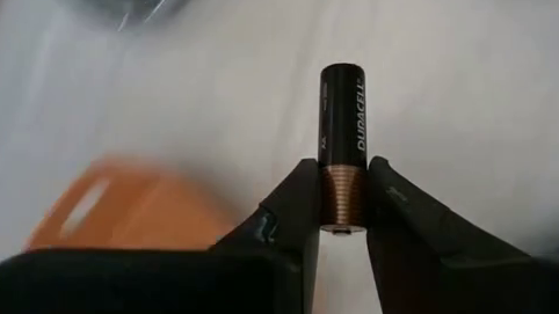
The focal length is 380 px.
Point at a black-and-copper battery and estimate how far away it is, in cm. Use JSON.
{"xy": [342, 123], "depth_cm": 10.2}
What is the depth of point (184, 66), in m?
0.248
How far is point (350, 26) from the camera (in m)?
0.218
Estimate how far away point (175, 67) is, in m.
0.250
